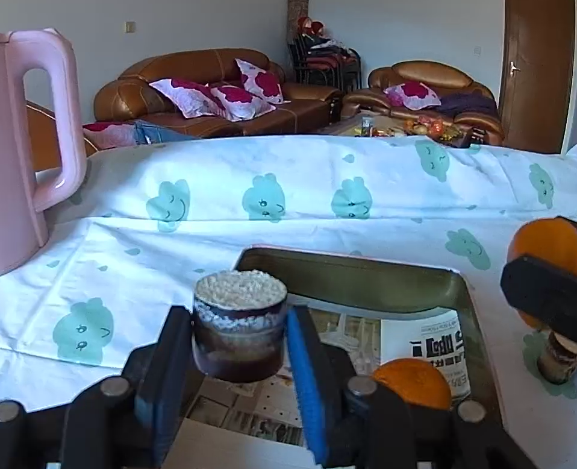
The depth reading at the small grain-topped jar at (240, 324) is 0.1 m.
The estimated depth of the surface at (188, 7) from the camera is 2.6 m.
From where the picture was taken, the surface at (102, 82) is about 2.1 m away.
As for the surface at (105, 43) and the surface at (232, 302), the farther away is the surface at (105, 43).
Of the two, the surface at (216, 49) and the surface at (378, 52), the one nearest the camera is the surface at (216, 49).
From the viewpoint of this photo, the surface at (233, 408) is 0.2 m away.
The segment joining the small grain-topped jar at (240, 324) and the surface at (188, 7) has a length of 3.3 m.
